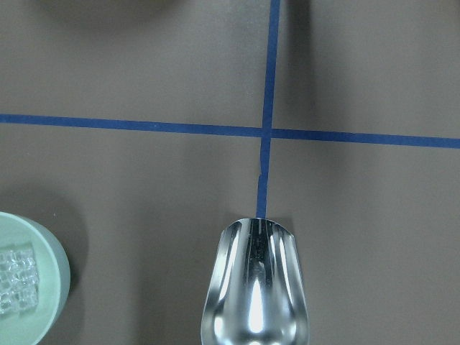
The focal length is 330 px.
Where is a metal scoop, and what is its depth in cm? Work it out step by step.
Position in the image: (254, 305)
Edge pixels: (210, 281), (301, 281)
Span in pixels = 301 − 210 = 91 px
Actual span ≈ 8.8 cm
Depth = focal length × actual span ÷ span in pixels = 330 × 8.8 ÷ 91 = 31.9 cm
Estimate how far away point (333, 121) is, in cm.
34.9
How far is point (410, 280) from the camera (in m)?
0.34
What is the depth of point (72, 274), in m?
0.36
